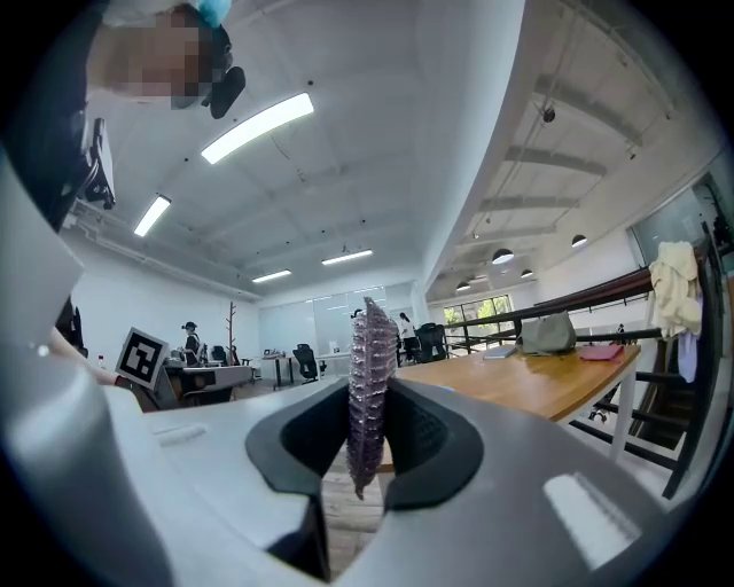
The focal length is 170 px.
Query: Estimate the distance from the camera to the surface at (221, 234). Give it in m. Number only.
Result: 3.27
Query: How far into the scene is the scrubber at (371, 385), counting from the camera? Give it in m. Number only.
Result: 0.09
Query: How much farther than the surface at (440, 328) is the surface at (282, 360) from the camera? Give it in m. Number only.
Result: 1.41
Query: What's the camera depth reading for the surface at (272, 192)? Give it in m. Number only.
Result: 2.71
